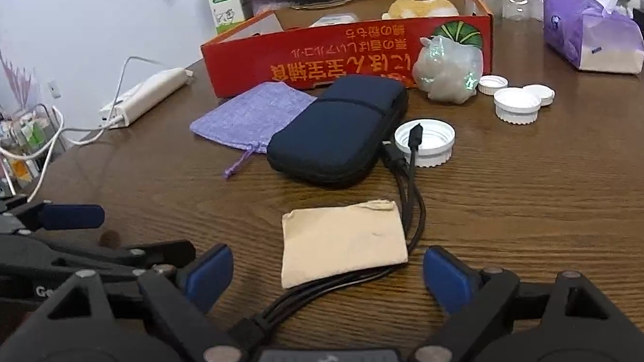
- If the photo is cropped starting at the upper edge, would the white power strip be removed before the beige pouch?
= yes
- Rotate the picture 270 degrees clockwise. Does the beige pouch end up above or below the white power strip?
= above
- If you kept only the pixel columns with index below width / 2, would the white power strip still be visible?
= yes
